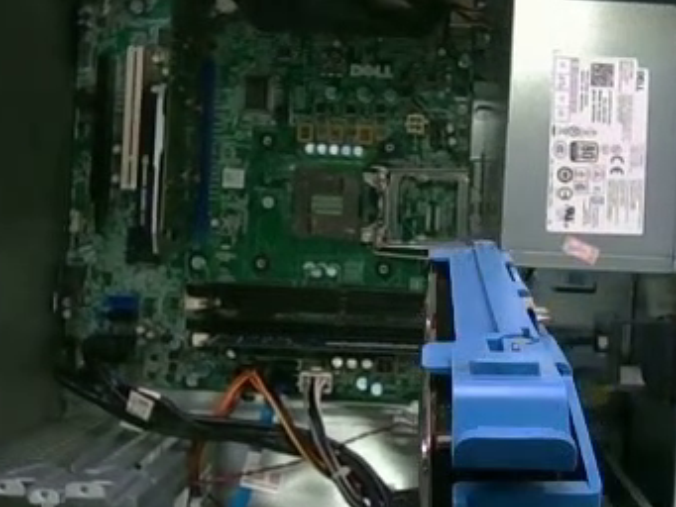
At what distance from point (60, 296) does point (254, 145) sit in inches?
5.75

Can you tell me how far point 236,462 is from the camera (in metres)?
0.456

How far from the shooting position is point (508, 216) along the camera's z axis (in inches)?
13.27

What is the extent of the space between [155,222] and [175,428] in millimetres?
110

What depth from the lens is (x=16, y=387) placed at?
1.450 ft

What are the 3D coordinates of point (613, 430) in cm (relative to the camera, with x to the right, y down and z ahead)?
(16.9, 11.0, 47.0)

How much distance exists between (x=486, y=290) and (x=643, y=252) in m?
0.192

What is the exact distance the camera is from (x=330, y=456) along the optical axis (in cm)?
43.8

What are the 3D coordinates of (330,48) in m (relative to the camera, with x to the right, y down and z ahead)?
(-0.004, -0.126, 0.483)

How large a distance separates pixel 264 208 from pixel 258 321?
2.71 inches

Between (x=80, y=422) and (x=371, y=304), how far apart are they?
7.37 inches

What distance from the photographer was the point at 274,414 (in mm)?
456

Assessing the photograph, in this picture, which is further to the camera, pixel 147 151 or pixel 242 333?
pixel 242 333

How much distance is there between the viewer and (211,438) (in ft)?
1.452

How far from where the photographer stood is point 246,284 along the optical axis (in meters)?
0.493

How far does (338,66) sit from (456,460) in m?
0.400

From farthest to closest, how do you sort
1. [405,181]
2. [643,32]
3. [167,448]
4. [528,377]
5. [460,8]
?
[405,181], [167,448], [460,8], [643,32], [528,377]

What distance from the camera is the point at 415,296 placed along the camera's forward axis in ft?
1.576

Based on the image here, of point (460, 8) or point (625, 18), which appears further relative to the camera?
point (460, 8)

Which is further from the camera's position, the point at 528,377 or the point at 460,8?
the point at 460,8

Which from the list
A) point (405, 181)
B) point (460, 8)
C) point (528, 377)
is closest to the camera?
point (528, 377)

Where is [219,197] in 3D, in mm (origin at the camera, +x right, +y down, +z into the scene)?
(-72, -35, 495)

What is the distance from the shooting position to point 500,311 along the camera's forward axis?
152mm
